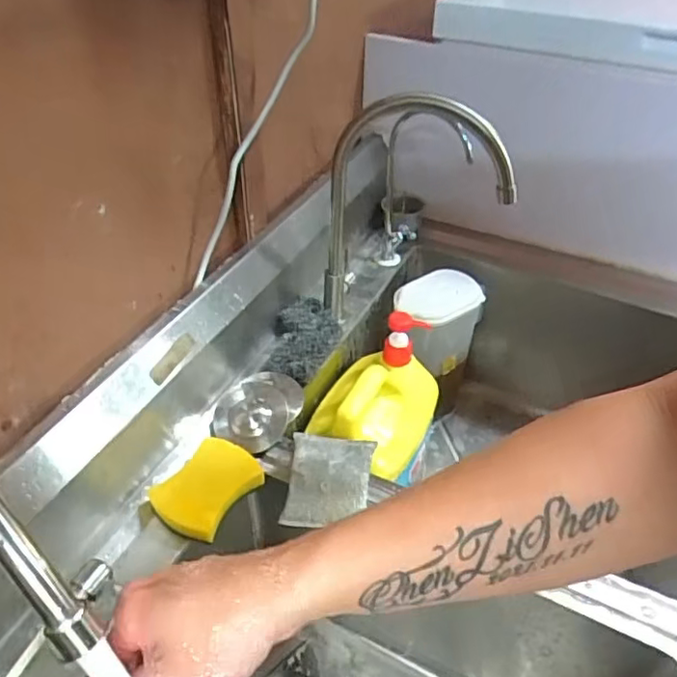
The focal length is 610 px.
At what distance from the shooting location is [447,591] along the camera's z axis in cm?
33.9

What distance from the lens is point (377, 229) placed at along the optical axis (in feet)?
3.285

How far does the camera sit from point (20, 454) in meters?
0.520

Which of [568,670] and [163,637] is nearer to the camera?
[163,637]

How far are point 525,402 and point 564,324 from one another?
15.4 centimetres

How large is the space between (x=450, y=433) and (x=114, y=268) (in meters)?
0.655

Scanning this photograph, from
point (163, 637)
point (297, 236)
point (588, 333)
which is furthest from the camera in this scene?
point (588, 333)

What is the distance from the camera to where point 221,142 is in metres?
0.690

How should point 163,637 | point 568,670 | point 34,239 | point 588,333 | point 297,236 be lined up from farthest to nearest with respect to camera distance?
1. point 588,333
2. point 297,236
3. point 568,670
4. point 34,239
5. point 163,637

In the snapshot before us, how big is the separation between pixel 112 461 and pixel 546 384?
2.438 feet

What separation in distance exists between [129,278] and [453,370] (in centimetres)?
56.7

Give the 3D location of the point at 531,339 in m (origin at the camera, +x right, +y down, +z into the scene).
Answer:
(0.331, 0.002, 1.044)

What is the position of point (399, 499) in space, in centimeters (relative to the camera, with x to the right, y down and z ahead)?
(3.6, 9.5, 36.1)

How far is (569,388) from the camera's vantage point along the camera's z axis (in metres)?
1.064

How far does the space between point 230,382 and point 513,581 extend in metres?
0.474

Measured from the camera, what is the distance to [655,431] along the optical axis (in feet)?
1.075

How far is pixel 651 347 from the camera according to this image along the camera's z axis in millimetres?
998

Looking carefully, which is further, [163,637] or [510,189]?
[510,189]

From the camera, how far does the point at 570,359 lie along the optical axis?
3.441 ft

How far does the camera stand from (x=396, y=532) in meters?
0.340

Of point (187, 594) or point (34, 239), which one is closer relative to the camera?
point (187, 594)

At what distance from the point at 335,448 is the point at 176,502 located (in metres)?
0.172

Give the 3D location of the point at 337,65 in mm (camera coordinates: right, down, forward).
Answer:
(-2, -400, 892)
